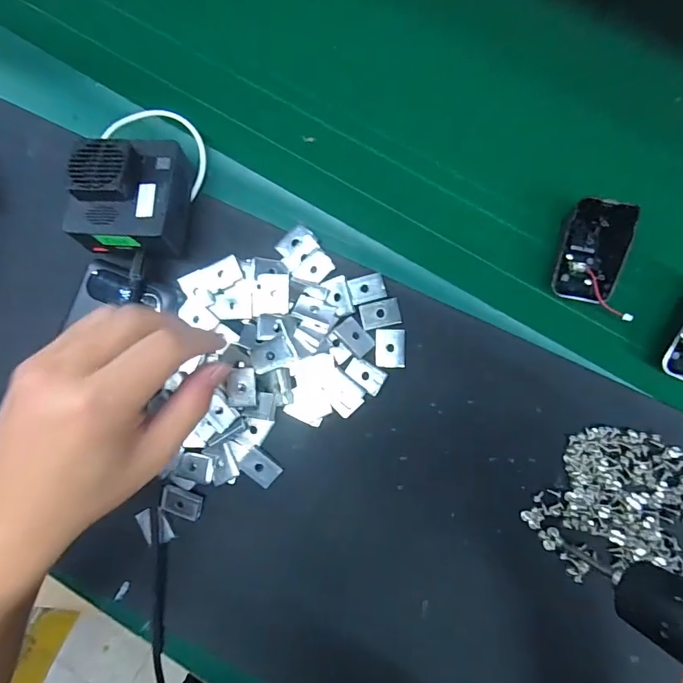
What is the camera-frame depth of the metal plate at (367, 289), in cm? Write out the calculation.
Edges: (349, 293), (384, 284)
Actual size across the view ≈ 2.7 cm
Size in the image = √((384 - 349)² + (293 - 284)²) = 36 px
Focal length ≈ 420 px
Depth = focal length · actual size / size in the image = 420 · 2.7 / 36 = 31.5 cm
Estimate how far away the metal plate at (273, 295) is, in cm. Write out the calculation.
Edges: (270, 273), (270, 314)
Actual size across the view ≈ 3.0 cm
Size in the image = 314 - 273 = 41 px
Depth = focal length · actual size / size in the image = 420 · 3.0 / 41 = 30.7 cm
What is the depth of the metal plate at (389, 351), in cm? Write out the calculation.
Edges: (390, 328), (390, 368)
Actual size across the view ≈ 2.9 cm
Size in the image = 368 - 328 = 40 px
Depth = focal length · actual size / size in the image = 420 · 2.9 / 40 = 30.4 cm
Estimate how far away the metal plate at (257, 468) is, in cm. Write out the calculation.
Edges: (244, 454), (274, 481)
Actual size across the view ≈ 2.9 cm
Size in the image = √((274 - 244)² + (481 - 454)²) = 40 px
Depth = focal length · actual size / size in the image = 420 · 2.9 / 40 = 30.4 cm
